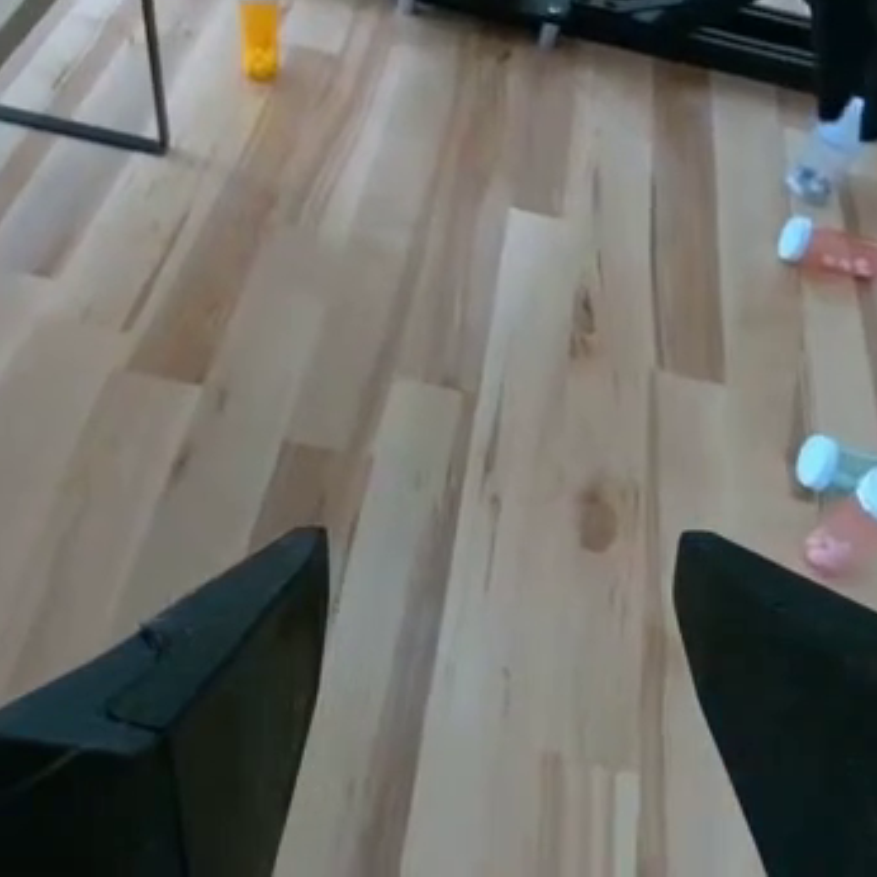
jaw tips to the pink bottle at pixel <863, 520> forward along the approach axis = 0.223 meters
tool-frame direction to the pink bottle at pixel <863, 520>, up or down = Down
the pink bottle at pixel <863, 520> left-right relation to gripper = Right
